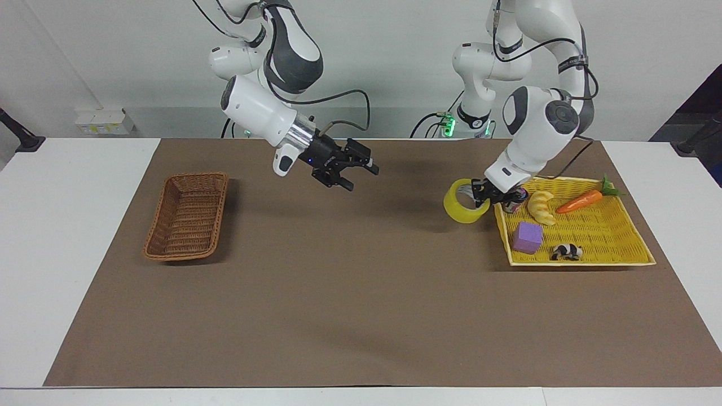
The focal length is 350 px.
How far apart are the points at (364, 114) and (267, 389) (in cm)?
151.2
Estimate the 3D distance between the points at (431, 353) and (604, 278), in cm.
53.4
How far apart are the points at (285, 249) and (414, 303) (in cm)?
38.6
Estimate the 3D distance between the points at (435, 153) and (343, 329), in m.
0.675
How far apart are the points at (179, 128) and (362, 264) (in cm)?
160.4
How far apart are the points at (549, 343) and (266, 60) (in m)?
0.899
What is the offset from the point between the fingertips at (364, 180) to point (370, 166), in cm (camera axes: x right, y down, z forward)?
1.4, -2.6, -5.2
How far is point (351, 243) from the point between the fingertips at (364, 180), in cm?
25.5
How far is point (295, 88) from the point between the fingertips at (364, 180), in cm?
25.6
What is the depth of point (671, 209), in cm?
108.8
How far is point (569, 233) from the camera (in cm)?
101.6
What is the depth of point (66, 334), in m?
0.834
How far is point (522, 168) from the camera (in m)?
0.730
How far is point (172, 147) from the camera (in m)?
1.210
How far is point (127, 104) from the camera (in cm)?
185.5
